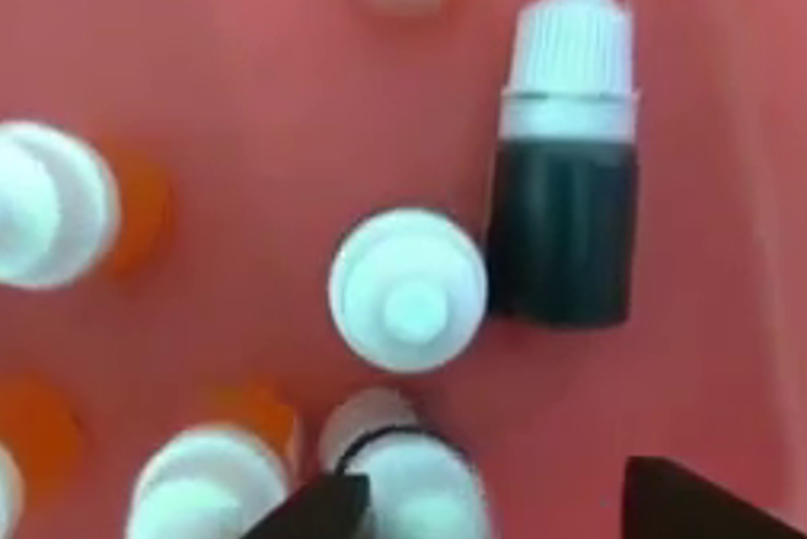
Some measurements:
Please tell me the depth of the small orange bottle at column 215, row 479 as seen from the camera.
a: 3.3 cm
b: 21.1 cm
c: 11.3 cm
d: 6.1 cm
Answer: c
What gripper opening do I need for the white cap at column 406, row 288?
a: 3.3 cm
b: 1.7 cm
Answer: b
What's the range from the camera to the white cap at column 406, row 288?
a: 7.8 cm
b: 15.5 cm
c: 11.0 cm
Answer: c
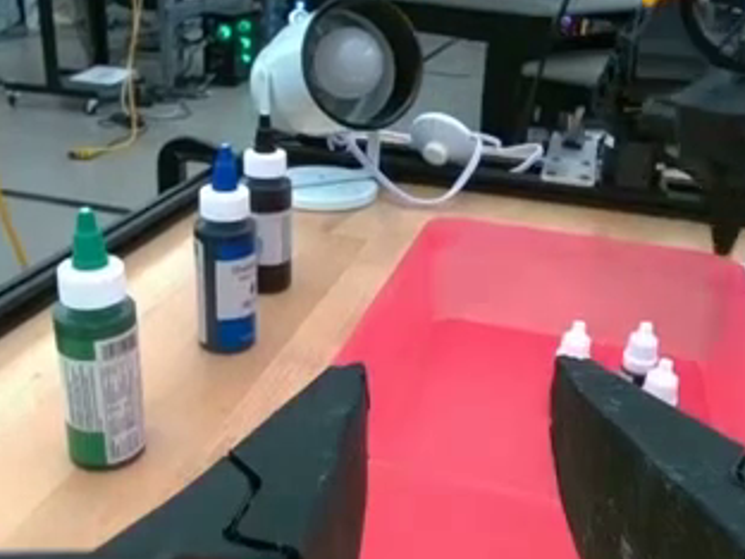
Please tell me the depth of the red tray as seen from the camera.
a: 26.0 cm
b: 13.8 cm
c: 7.4 cm
Answer: a
What gripper opening do I need for the green-capped bottle in cm?
Answer: 3.2 cm.
What's the range from the camera to the green-capped bottle?
a: 51.8 cm
b: 31.9 cm
c: 84.3 cm
Answer: b
